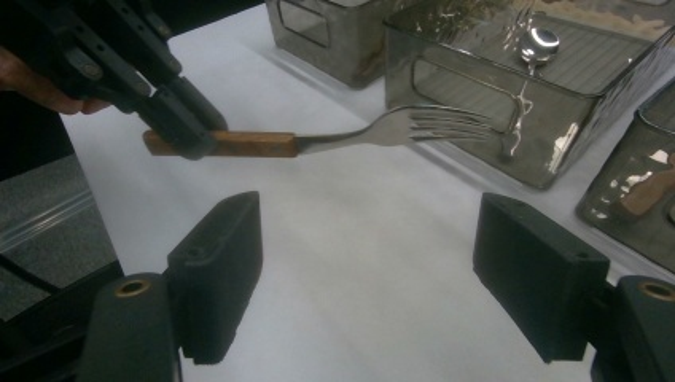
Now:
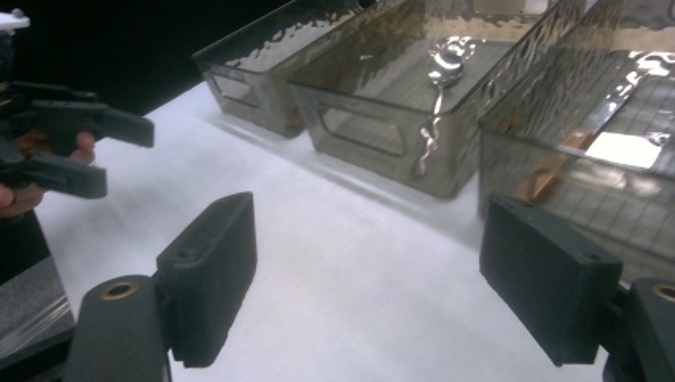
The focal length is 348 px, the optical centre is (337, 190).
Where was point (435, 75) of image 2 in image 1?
[527, 51]
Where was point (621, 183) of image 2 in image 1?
out of view
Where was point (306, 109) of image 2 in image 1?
[395, 59]
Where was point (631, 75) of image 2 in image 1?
out of view
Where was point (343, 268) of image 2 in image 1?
[419, 242]
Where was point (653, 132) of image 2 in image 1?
out of view
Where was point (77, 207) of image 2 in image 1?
[110, 120]
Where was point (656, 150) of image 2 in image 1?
out of view
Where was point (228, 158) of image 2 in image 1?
[284, 98]
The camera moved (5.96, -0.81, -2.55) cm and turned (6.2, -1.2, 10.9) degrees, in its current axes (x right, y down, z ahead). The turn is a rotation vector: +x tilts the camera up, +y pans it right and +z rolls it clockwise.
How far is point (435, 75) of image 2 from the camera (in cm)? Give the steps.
In image 1: (527, 51)
Lens distortion: small
With the camera's turn undone = (527, 51) rotated by (-6.2, 1.2, -10.9) degrees = (503, 59)
Shift in x = 503 - 435 = 68 px
Pixels from centre = 503 - 337 = 166 px
Depth = (focal length * move right - pixels from centre * move ahead) / shift = (348 * 5.96 - 166 * (-2.55)) / 68 = (2074.08 - (-423.3)) / 68 = 2497.38 / 68 = 36.7 cm
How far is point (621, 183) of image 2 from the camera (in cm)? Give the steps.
In image 1: out of view, so can't triangulate
Estimated depth ~ 15.1 cm
